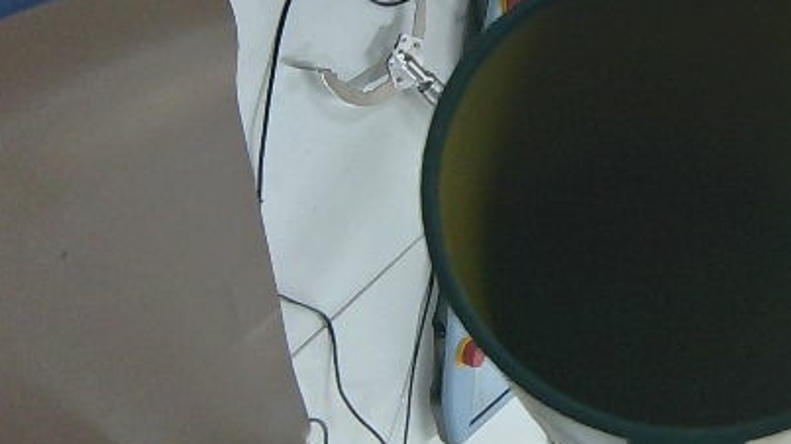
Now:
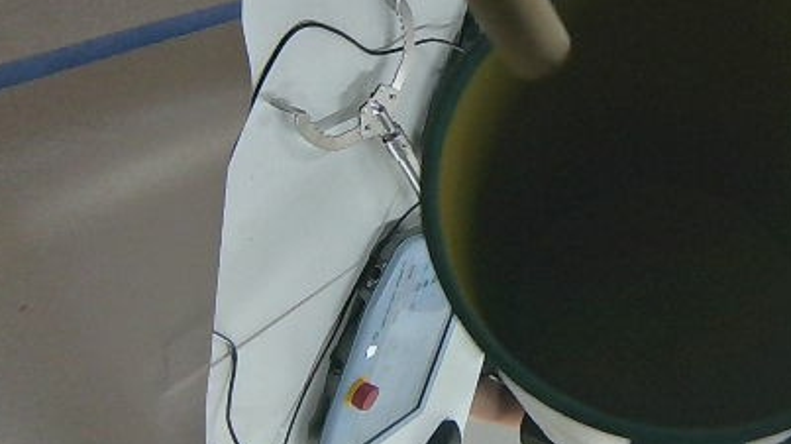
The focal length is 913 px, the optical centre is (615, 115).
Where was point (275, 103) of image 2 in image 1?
[299, 65]
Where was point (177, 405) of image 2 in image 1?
[259, 353]
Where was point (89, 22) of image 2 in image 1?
out of view
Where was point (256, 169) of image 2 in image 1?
[296, 135]
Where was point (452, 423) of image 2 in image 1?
hidden
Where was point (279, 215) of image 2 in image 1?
[335, 180]
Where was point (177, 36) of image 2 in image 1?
out of view
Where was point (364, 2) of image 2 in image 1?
out of view
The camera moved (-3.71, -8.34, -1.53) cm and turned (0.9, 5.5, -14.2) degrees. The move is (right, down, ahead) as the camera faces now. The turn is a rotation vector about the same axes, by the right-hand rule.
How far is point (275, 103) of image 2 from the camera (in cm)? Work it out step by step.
Match in image 1: (299, 65)
Lens distortion: small
With the camera's turn undone = (299, 65) rotated by (-0.9, -5.5, 14.2) degrees = (220, -12)
Parallax in y = -12 - 103 = -115 px
Pixels from centre = -12 - 115 = -127 px
Depth = (focal length × move down - pixels from centre × move ahead) / parallax = (913 × (-8.34) - (-127) × (-1.53)) / (-115) = (-7614.42 - 194.31) / (-115) = -7808.73 / (-115) = 67.9 cm
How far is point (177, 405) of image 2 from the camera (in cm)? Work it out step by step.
Match in image 1: (259, 353)
Lens distortion: small
With the camera's turn undone = (259, 353) rotated by (-0.9, -5.5, 14.2) degrees = (100, 269)
Parallax in y = 269 - 405 = -136 px
Pixels from centre = 269 - 115 = 154 px
Depth = (focal length × move down - pixels from centre × move ahead) / parallax = (913 × (-8.34) - 154 × (-1.53)) / (-136) = (-7614.42 - (-235.62)) / (-136) = -7378.8 / (-136) = 54.3 cm
